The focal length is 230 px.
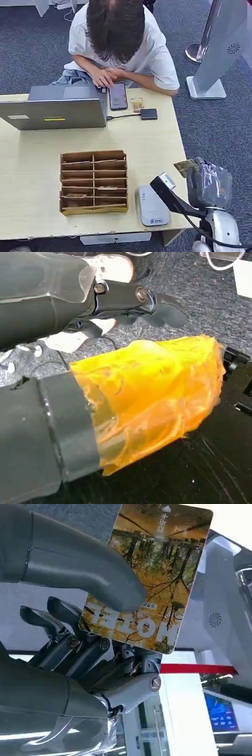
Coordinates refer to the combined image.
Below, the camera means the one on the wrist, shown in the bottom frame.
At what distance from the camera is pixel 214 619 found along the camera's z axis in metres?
1.338

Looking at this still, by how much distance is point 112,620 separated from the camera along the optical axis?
12.3 centimetres

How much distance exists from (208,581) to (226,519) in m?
1.171

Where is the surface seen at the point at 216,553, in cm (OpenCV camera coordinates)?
(57.5, -49.1, 141.3)

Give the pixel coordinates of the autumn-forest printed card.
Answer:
(151,583)

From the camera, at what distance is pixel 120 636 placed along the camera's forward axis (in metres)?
0.122

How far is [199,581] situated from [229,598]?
60.6 centimetres

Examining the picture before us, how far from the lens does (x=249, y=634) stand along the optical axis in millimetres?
1254

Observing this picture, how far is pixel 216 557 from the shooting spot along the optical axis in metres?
1.402

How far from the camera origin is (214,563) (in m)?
1.390

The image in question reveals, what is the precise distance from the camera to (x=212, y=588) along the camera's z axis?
4.481 ft

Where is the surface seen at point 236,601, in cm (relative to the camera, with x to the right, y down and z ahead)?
(66.4, -17.0, 132.8)

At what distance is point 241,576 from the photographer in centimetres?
169.8

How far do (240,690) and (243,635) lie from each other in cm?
30.9
